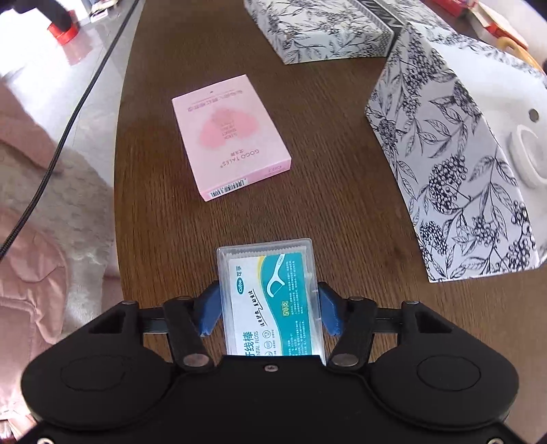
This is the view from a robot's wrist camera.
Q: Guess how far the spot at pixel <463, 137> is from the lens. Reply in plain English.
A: Relative to the camera, the spot at pixel <463, 137> sits at a depth of 100 mm.
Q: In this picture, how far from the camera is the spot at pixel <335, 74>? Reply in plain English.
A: Measured from the camera, the spot at pixel <335, 74> is 213 mm away.
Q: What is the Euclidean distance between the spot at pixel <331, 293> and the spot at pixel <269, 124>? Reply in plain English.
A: As the crow flies, the spot at pixel <331, 293> to the spot at pixel <269, 124> is 124 mm.
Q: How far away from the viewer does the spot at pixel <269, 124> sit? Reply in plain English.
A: The distance from the camera to the spot at pixel <269, 124> is 174 mm.
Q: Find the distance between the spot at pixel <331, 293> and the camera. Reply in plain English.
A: Looking through the camera, the spot at pixel <331, 293> is about 114 mm away.
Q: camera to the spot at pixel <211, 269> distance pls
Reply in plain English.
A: The spot at pixel <211, 269> sits 167 mm from the camera.
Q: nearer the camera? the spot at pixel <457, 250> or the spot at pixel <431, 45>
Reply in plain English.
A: The nearer to the camera, of the spot at pixel <457, 250> and the spot at pixel <431, 45>, is the spot at pixel <431, 45>.
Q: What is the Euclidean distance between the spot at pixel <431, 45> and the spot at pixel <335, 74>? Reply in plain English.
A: Measured in 3D, the distance from the spot at pixel <431, 45> to the spot at pixel <335, 74> is 131 mm.
